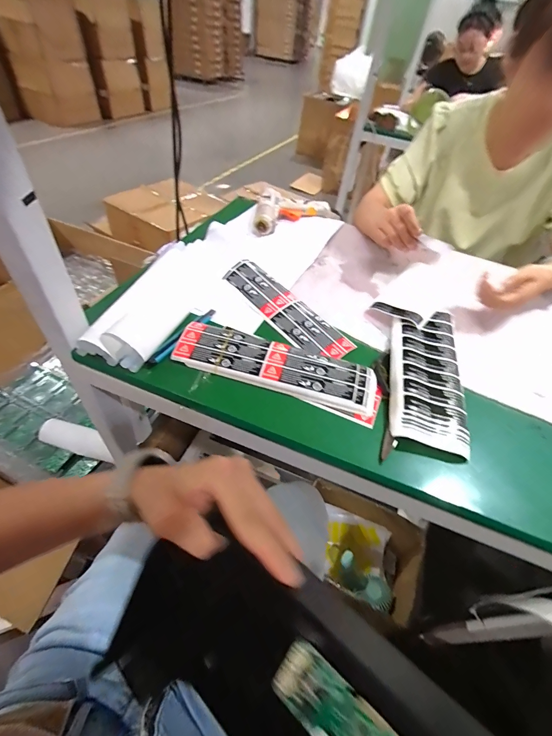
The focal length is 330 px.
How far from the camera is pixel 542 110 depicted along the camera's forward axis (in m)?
0.57

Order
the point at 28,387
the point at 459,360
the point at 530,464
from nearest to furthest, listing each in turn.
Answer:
1. the point at 530,464
2. the point at 459,360
3. the point at 28,387

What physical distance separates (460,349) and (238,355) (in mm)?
327

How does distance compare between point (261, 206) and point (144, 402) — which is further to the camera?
point (261, 206)

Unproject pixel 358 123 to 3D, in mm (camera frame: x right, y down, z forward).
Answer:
(394, -1174, 1590)

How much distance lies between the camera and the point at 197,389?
417mm

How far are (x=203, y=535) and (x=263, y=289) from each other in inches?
16.17

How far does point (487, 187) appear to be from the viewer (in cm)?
72.9

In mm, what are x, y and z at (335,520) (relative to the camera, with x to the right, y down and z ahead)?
(184, 469, 1020)

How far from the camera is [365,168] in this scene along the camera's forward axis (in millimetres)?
2043

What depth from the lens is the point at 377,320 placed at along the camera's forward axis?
1.746 ft

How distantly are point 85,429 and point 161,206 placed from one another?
1.61 metres

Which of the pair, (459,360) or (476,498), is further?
(459,360)

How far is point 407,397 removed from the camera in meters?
0.41

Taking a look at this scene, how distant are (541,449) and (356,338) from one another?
0.28 m

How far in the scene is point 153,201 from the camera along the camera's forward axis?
6.653ft

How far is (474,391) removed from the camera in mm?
457

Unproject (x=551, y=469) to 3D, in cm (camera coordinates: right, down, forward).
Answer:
(33.9, 12.4, 40.7)

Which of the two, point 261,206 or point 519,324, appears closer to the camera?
point 519,324

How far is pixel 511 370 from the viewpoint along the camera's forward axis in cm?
48.8

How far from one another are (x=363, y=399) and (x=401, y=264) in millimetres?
396

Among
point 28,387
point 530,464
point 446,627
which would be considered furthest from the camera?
point 28,387

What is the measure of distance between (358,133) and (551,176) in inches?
47.79
